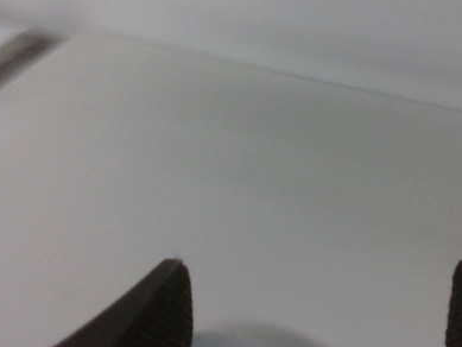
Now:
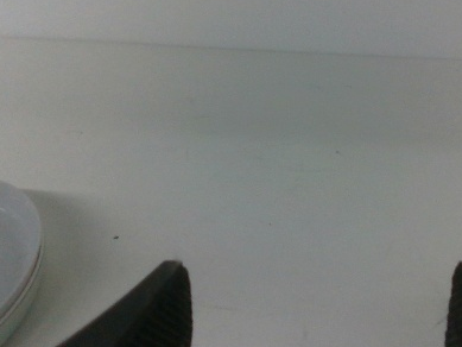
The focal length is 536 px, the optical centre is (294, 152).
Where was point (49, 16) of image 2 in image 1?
[287, 70]
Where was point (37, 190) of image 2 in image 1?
out of view
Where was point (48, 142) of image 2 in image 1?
[301, 275]
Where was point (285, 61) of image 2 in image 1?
out of view
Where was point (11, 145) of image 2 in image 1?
[268, 275]
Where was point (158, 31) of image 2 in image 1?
[398, 98]
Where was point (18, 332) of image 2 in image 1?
out of view
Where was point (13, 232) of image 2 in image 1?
out of view
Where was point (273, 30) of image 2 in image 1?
out of view
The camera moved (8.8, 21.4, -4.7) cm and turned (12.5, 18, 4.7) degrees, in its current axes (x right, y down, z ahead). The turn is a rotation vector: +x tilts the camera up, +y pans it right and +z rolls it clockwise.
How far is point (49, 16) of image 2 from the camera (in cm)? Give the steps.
Match in image 1: (287, 70)
Lens distortion: small
Corrected for the turn = (287, 70) rotated by (-12.5, -18, -4.7) degrees = (110, 195)
Parallax in y = 195 - 16 = 179 px
Pixels from centre = 195 - 152 = 43 px
Depth = (focal length · move down - pixels from centre · move ahead) / parallax = (536 · 21.4 - 43 · (-4.7)) / 179 = (11470.4 - (-202.1)) / 179 = 11672.5 / 179 = 65.2 cm
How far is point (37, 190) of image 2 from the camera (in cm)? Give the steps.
Match in image 1: out of view, so can't triangulate
Estimated depth ≈ 40.1 cm
